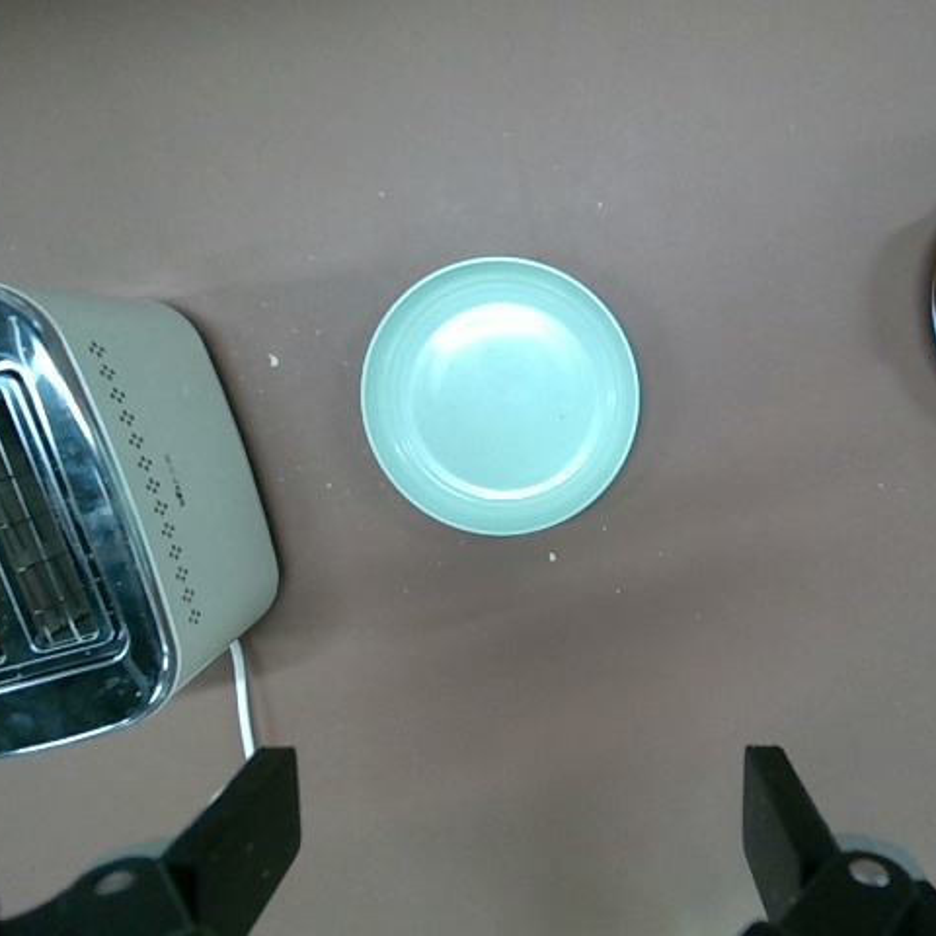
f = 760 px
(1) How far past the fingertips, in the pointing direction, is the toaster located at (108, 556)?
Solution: approx. 232mm
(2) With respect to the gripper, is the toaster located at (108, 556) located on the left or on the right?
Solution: left
